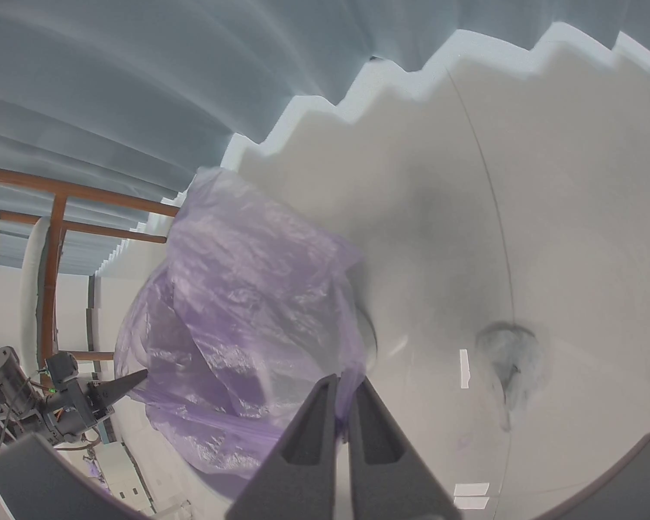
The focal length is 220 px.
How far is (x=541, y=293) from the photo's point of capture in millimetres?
204

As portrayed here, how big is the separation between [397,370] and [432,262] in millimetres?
161

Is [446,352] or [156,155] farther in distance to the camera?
[156,155]

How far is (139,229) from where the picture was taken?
0.90 meters

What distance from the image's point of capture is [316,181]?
15.77 inches

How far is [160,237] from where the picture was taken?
73.4 centimetres

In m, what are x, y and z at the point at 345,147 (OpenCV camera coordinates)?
(0.033, -0.197, 0.372)

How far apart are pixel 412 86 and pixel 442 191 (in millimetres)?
209

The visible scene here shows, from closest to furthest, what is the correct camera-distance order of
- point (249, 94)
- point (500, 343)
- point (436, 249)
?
1. point (500, 343)
2. point (436, 249)
3. point (249, 94)

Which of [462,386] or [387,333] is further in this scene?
[387,333]

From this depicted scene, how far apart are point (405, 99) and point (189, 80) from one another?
0.37 metres

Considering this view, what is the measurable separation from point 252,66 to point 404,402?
2.057 ft

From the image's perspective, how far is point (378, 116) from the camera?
0.34 metres

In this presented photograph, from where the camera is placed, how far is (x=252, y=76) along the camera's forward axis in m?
0.35

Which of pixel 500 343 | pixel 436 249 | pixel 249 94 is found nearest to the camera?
pixel 500 343

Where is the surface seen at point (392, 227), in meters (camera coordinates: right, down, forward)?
(0.100, -0.048, 0.322)

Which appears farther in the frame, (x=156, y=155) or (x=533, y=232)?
(x=156, y=155)

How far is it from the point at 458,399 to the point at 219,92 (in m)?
0.63

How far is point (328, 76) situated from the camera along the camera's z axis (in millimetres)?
323

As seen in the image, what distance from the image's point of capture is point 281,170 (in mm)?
455

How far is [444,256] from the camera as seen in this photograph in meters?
0.28

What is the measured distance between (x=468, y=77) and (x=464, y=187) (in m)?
0.22

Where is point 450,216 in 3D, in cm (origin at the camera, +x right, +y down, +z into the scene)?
(17.2, -6.1, 27.9)
